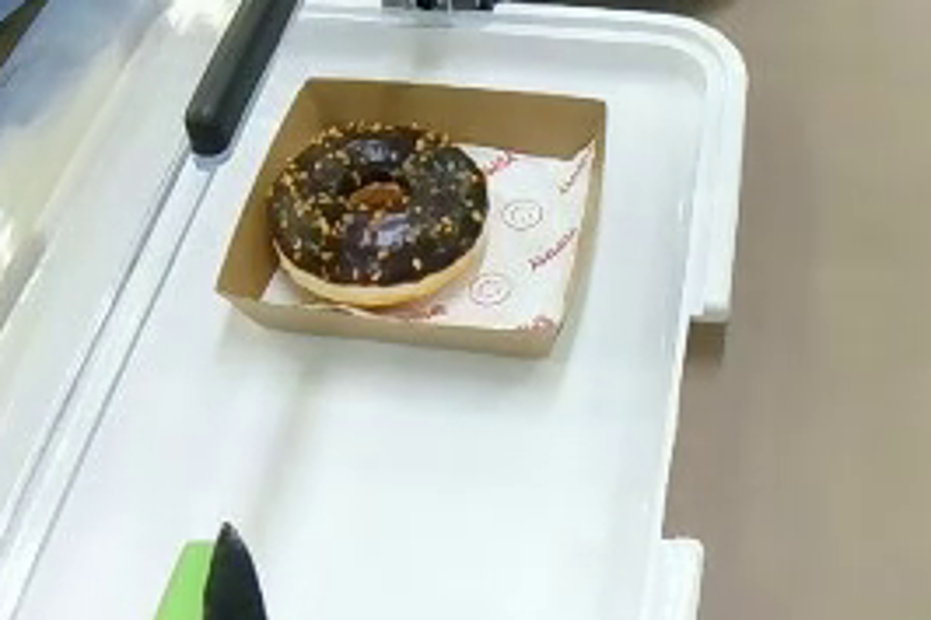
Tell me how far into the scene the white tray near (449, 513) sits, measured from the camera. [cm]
Around 45.2 centimeters.
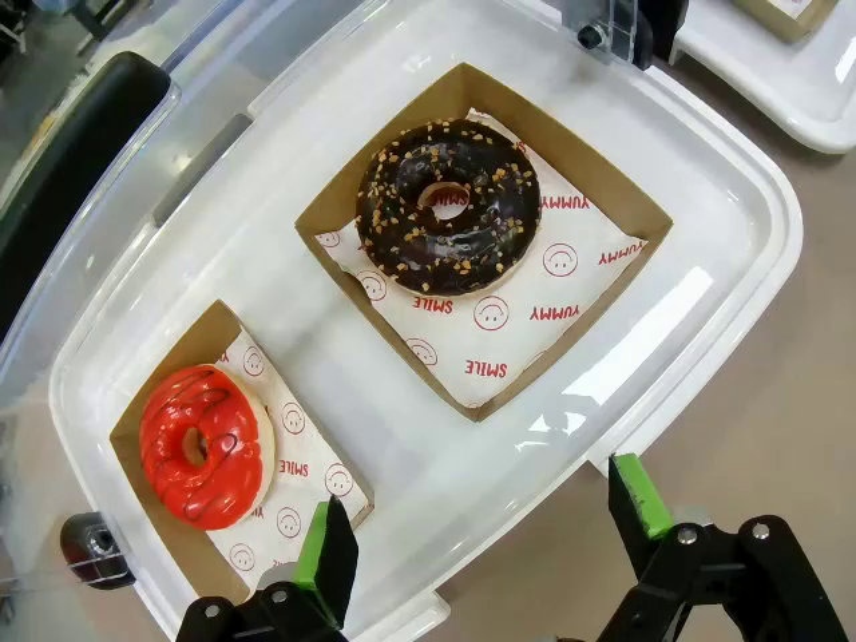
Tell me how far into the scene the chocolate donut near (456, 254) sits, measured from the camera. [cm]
Around 22.4 centimeters.
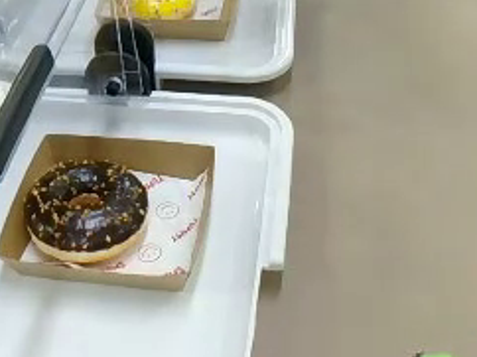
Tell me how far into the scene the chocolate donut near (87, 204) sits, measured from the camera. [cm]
Around 54.4 centimeters.
